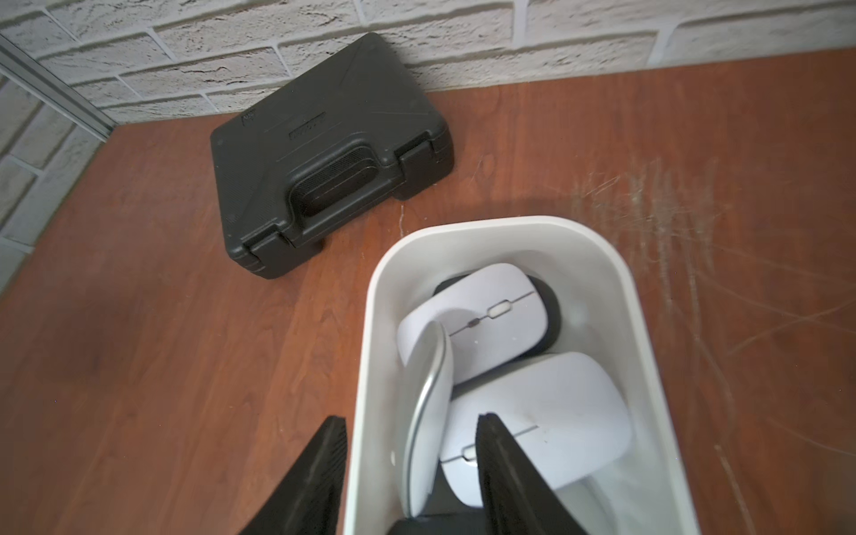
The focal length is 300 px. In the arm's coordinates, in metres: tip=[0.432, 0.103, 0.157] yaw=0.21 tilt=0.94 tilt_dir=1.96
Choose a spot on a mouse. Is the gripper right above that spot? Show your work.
Mouse: at (488, 310)
Spot straight below the gripper: (453, 427)
Error right in the image ≈ 0.028 m
Error up in the image ≈ 0.064 m
Image right, in the arm's axes = (cos(yaw), sin(yaw)) = (cos(0.21), sin(0.21)) = (0.978, 0.208)
Image up, in the arm's axes = (-sin(yaw), cos(yaw)) = (-0.208, 0.978)
Move = error right × image right + error up × image up = 0.028 × (0.978, 0.208) + 0.064 × (-0.208, 0.978) = (0.014, 0.068) m
Goal = tip + move = (0.432, 0.103) + (0.014, 0.068) = (0.446, 0.171) m
Distance to move = √(0.014² + 0.068²) = 0.069 m
Lined up (within 0.02 m)? 0.069 ≥ 0.02, so no
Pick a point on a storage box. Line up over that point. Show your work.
Storage box: at (560, 251)
Spot straight below the gripper: (453, 427)
Error right in the image ≈ 0.081 m
Error up in the image ≈ 0.105 m
Image right, in the arm's axes = (cos(yaw), sin(yaw)) = (cos(0.21), sin(0.21)) = (0.978, 0.208)
Image up, in the arm's axes = (-sin(yaw), cos(yaw)) = (-0.208, 0.978)
Move = error right × image right + error up × image up = 0.081 × (0.978, 0.208) + 0.105 × (-0.208, 0.978) = (0.057, 0.120) m
Goal = tip + move = (0.432, 0.103) + (0.057, 0.120) = (0.489, 0.223) m
Distance to move = √(0.057² + 0.120²) = 0.133 m
Lined up already (within 0.02 m)? 0.133 ≥ 0.02, so no
